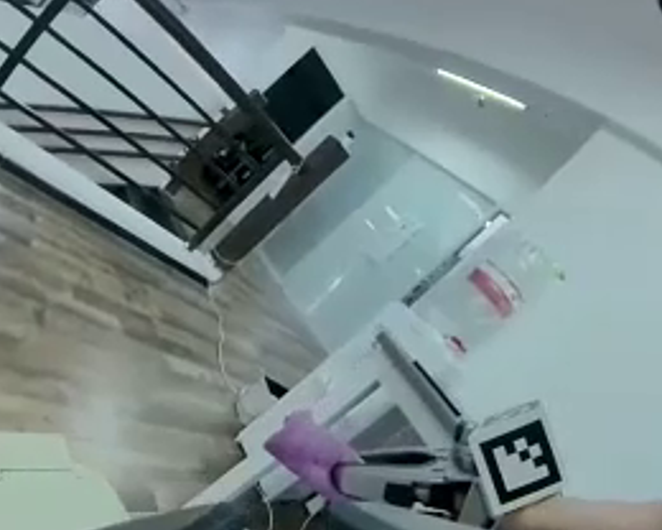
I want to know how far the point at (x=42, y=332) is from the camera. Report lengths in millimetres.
951 mm
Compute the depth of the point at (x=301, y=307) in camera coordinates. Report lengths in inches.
167.0 in
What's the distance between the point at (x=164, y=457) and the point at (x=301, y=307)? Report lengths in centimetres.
325.1 cm
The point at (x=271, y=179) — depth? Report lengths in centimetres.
253.9 cm
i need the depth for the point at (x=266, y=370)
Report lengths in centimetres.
222.8 cm
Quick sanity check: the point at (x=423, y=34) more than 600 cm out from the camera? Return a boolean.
False
